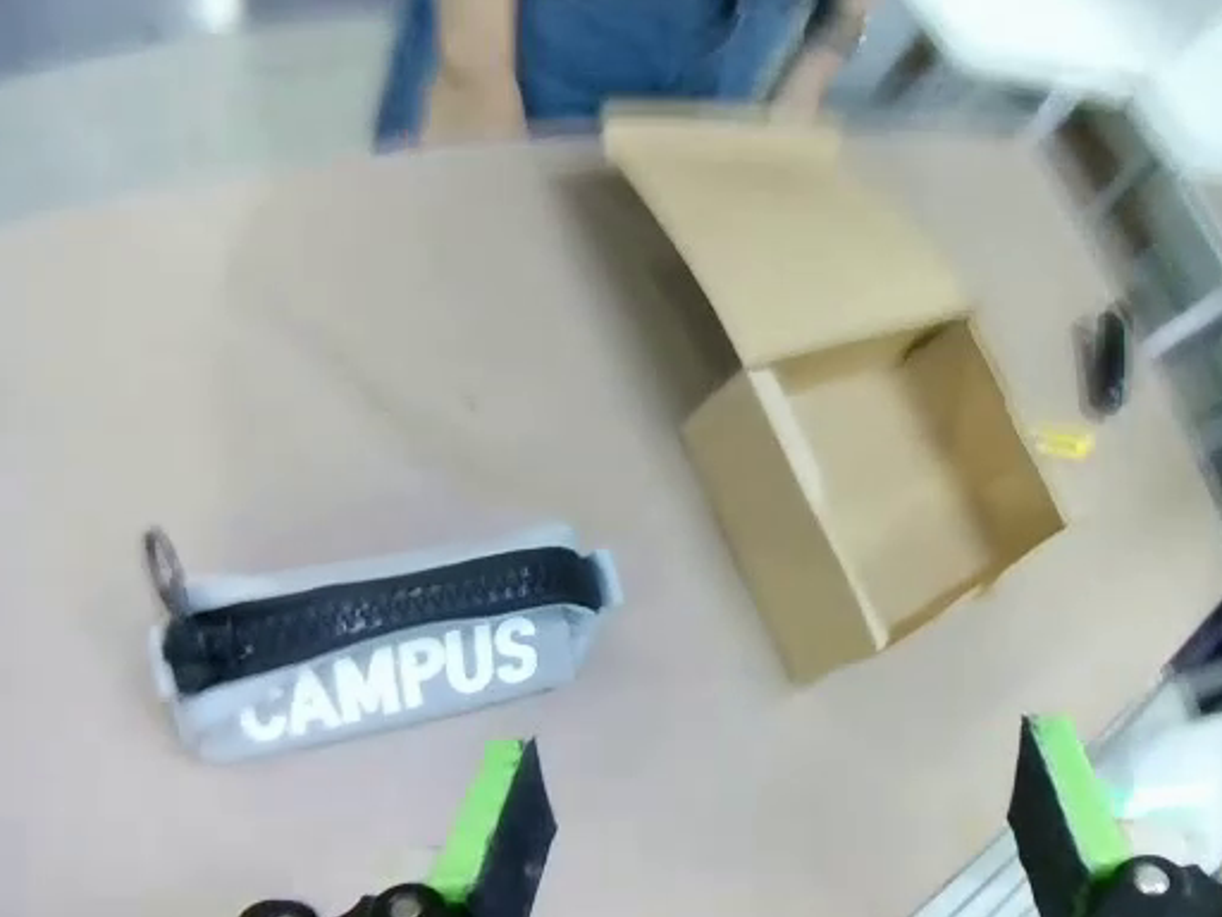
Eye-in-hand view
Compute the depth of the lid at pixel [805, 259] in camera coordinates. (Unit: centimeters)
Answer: 55.8
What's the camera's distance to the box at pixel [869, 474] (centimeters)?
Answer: 63.5
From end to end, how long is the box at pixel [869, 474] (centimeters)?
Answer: 39.5
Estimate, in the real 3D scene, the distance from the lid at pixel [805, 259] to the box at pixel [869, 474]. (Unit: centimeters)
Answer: 17.0
